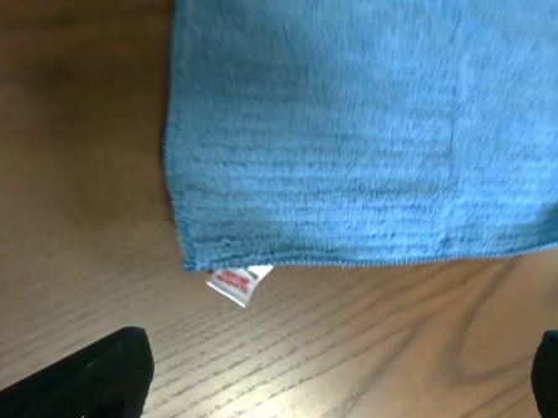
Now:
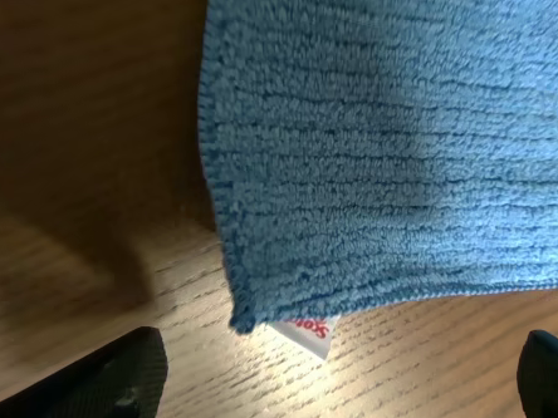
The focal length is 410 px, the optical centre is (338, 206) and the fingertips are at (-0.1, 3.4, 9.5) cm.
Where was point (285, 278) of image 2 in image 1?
[215, 244]
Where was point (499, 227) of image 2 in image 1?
[359, 221]
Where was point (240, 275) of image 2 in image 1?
[188, 239]
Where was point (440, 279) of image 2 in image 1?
[320, 253]
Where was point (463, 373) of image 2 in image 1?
[352, 328]
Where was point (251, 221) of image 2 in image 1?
[195, 212]
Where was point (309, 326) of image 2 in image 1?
[236, 286]
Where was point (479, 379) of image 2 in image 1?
[365, 334]
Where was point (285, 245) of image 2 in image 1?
[215, 227]
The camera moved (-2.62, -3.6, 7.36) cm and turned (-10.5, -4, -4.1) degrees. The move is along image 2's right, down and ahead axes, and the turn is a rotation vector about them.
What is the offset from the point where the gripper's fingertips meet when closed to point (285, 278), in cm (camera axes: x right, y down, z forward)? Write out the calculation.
Match in image 1: (215, 244)
Lens distortion: small
With the camera's turn undone = (215, 244) rotated by (10.5, 4, 4.1) degrees = (246, 161)
Disparity in y = 161 - 278 = -117 px
Pixels from centre = 161 - 206 = -45 px
Depth = (focal length · move down - pixels from centre · move ahead) / disparity = (410 · (-3.6) - (-45) · 7.36) / (-117) = (-1476 - (-331.2)) / (-117) = -1144.8 / (-117) = 9.8 cm
Right of the camera = (x - centre x) · depth / focal length = (285 - 338) · 9.8 / 410 = -1.3 cm
Down from the camera = (y - centre y) · depth / focal length = (278 - 206) · 9.8 / 410 = 1.7 cm
Offset = (right, down, depth) - fingertips = (-1.3, 1.7, 9.8) - (-0.1, 3.4, 9.5) = (-1.2, -1.7, 0.3) cm
Is that point where the fingertips would close? maybe
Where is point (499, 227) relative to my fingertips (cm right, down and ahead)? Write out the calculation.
Match in image 1: (359, 221)
Lens distortion: small
With the camera's turn undone = (359, 221) rotated by (10.5, 4, 4.1) degrees = (390, 148)
Disparity in x = 390 - 499 = -109 px
Pixels from centre = 390 - 338 = 52 px
Depth = (focal length · move right - pixels from centre · move ahead) / disparity = (410 · (-2.62) - 52 · 7.36) / (-109) = (-1074.2 - 382.72) / (-109) = -1456.92 / (-109) = 13.4 cm
Right of the camera = (x - centre x) · depth / focal length = (499 - 338) · 13.4 / 410 = 5.3 cm
Down from the camera = (y - centre y) · depth / focal length = (227 - 206) · 13.4 / 410 = 0.7 cm
Offset = (right, down, depth) - fingertips = (5.3, 0.7, 13.4) - (-0.1, 3.4, 9.5) = (5.4, -2.7, 3.9) cm
Is that point where the fingertips would close? no
